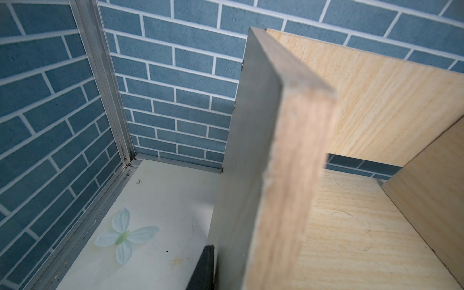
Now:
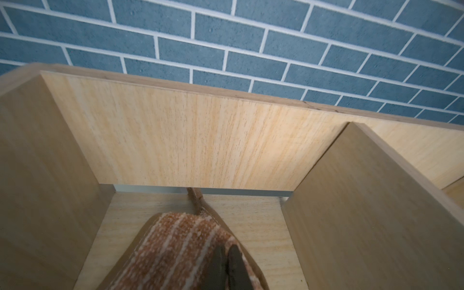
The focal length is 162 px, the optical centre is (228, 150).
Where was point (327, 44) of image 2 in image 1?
[408, 49]
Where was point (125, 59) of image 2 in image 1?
[217, 55]
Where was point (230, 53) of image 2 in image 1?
hidden
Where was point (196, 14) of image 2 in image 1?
[288, 19]
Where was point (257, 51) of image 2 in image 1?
hidden
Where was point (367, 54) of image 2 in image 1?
[451, 60]
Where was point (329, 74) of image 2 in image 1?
hidden
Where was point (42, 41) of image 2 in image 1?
[160, 39]
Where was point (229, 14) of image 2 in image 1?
[317, 20]
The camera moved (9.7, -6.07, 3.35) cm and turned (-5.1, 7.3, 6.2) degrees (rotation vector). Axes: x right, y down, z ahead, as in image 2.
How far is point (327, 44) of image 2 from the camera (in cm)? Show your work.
Match in image 1: (408, 49)
Lens distortion: small, but non-square pixels can throw off triangulation
Estimated depth ≈ 29.7 cm
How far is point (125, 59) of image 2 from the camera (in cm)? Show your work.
Match in image 1: (217, 55)
Lens distortion: small, but non-square pixels can throw off triangulation
Estimated depth ≈ 29.2 cm
